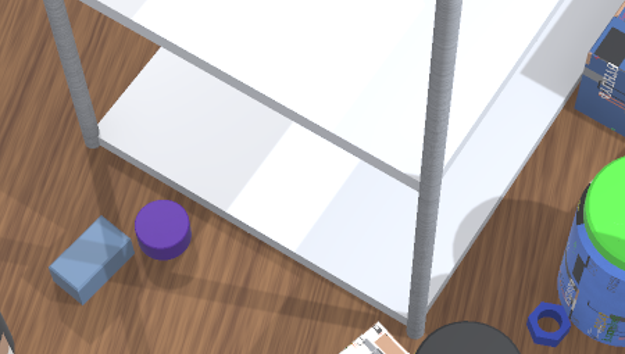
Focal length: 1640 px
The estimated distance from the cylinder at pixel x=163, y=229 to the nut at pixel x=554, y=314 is 27.5 cm.
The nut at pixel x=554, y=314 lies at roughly 111.5 cm from the camera.
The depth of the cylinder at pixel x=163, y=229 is 113.6 cm.
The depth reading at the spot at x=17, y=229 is 116.1 cm.
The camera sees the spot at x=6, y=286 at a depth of 114.1 cm.
